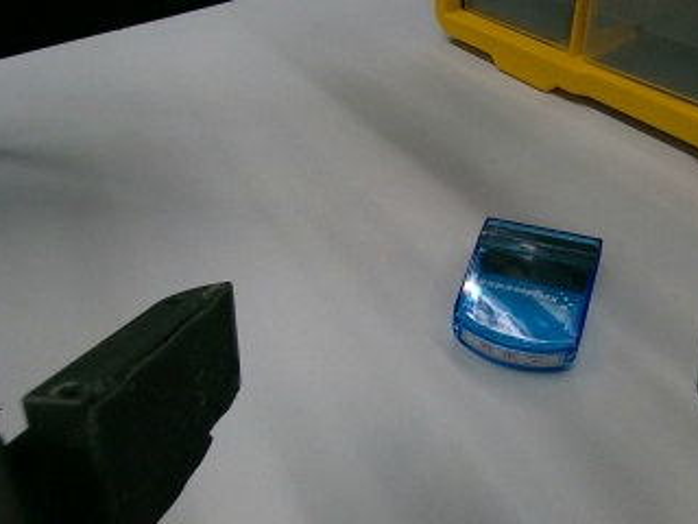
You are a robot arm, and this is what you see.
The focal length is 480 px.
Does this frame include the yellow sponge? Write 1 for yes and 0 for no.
0
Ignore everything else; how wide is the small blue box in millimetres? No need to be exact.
47
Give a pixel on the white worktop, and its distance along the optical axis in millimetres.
(232,164), 293 mm
